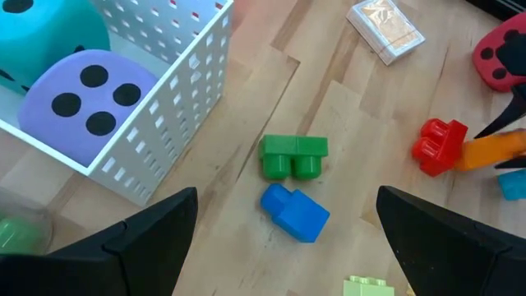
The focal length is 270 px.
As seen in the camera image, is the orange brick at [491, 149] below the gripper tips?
No
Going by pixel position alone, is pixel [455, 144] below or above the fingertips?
Above
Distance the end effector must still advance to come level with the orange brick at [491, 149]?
About 18.5 centimetres
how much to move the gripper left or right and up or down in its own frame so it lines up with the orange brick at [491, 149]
Right by 24.5 centimetres and down by 4.5 centimetres
